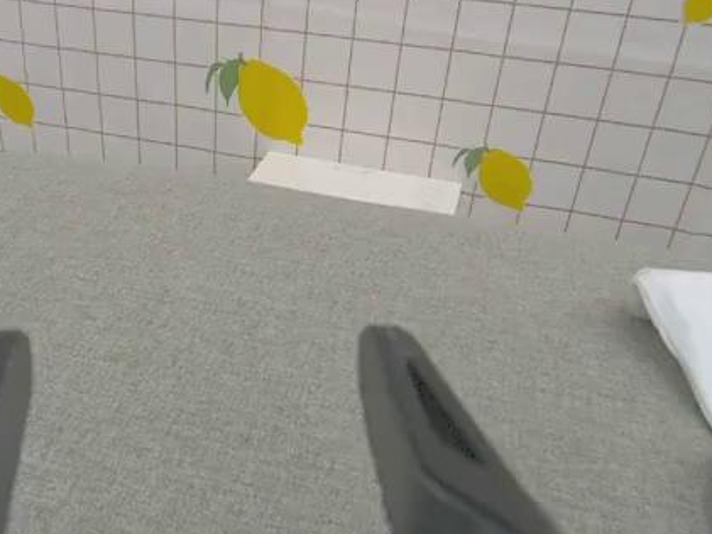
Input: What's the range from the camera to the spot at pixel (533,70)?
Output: ~87.8 cm.
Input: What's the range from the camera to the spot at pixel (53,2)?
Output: ~92.7 cm.
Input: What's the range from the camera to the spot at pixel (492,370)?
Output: ~31.3 cm.
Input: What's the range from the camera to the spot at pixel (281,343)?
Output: ~31.9 cm.
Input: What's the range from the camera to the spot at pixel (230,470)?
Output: ~26.0 cm.
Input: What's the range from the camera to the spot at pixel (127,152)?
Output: ~100.9 cm.
